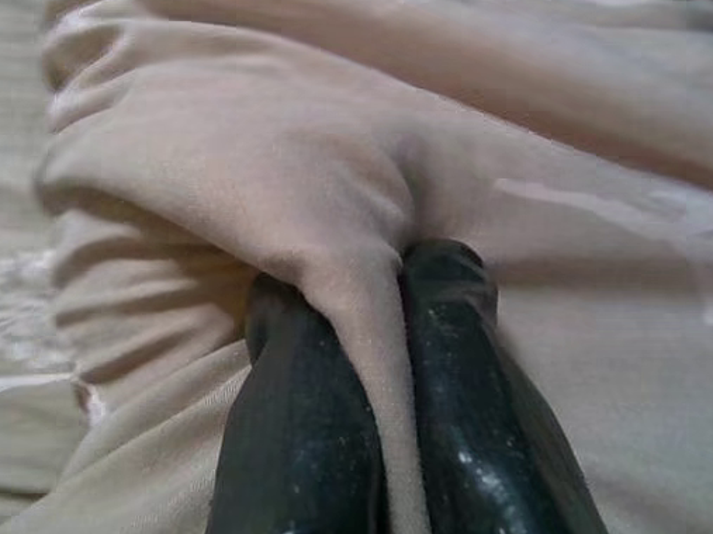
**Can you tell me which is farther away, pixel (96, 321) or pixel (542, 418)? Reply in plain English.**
Pixel (96, 321) sits farther back.

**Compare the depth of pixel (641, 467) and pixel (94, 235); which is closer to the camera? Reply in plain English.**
Closer: pixel (641, 467)

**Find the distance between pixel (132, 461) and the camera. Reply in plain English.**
It's 9.5 cm away.

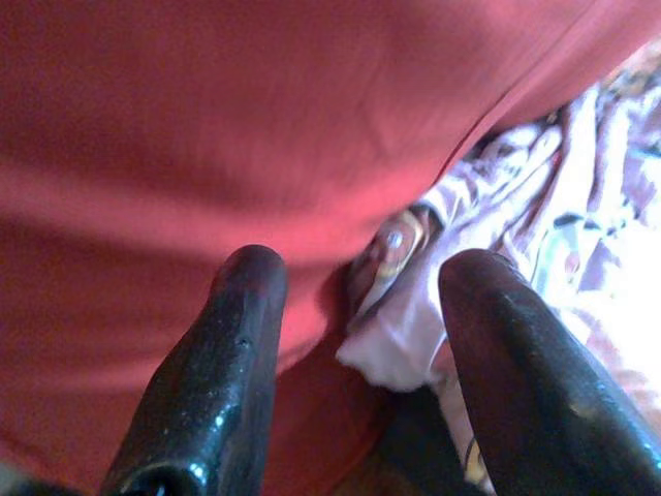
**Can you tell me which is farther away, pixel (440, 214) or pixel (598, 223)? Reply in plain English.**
Pixel (598, 223) sits farther back.

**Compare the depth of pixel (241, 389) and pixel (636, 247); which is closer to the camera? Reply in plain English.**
Closer: pixel (241, 389)

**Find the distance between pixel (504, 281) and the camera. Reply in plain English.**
It's 8.3 cm away.

